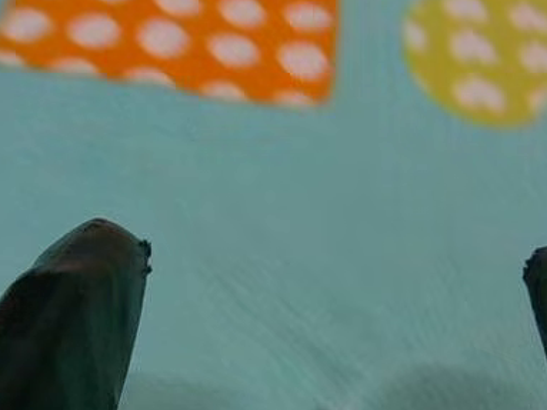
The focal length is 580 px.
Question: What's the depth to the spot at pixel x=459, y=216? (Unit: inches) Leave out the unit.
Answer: 7.9

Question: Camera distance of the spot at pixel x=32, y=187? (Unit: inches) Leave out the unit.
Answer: 7.6

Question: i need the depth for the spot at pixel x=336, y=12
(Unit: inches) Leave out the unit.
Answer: 10.4

